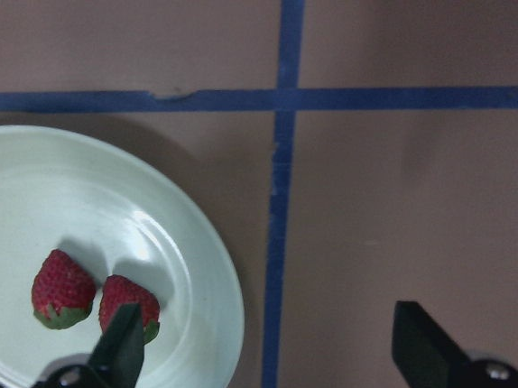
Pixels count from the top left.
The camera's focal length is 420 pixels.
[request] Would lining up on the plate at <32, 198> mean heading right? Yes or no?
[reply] no
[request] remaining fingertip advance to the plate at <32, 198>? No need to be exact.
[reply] 6 cm
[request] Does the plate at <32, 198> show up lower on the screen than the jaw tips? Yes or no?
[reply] no
